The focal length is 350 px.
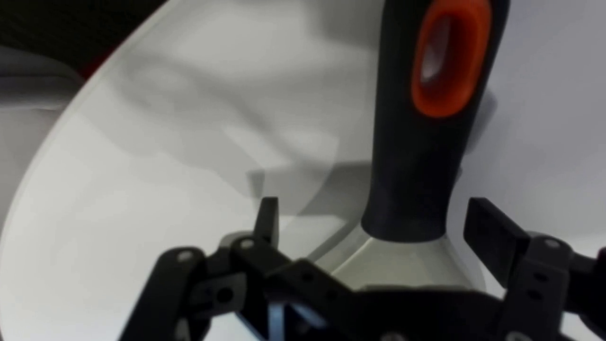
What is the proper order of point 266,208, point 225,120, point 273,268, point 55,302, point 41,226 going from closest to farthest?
point 273,268, point 266,208, point 225,120, point 41,226, point 55,302

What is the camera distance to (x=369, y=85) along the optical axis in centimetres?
15.0

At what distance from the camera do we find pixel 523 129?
159 millimetres

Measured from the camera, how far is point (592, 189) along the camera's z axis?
0.18 m

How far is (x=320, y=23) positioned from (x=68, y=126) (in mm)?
128

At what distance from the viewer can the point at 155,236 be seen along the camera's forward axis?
8.26 inches

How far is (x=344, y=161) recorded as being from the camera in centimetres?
17.3

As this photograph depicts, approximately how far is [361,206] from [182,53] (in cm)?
11.6

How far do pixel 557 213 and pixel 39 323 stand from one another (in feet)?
1.19

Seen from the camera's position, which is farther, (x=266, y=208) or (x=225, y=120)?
(x=225, y=120)

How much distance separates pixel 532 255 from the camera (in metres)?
0.11

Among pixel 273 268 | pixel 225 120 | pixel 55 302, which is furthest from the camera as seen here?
pixel 55 302

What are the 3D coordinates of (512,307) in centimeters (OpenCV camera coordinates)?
(4.6, 3.1, 7.8)

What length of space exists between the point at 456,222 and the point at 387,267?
0.159 ft

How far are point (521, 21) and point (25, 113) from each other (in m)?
0.59

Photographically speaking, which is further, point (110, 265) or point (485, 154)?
point (110, 265)

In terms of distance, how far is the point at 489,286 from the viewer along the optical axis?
221 millimetres

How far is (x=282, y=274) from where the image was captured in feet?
0.30

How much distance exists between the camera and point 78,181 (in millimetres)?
186

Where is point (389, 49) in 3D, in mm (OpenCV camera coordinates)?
(28, -40, 114)

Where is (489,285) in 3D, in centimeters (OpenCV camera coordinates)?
(11.6, 7.2, 22.0)

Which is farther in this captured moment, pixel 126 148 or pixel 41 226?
pixel 41 226
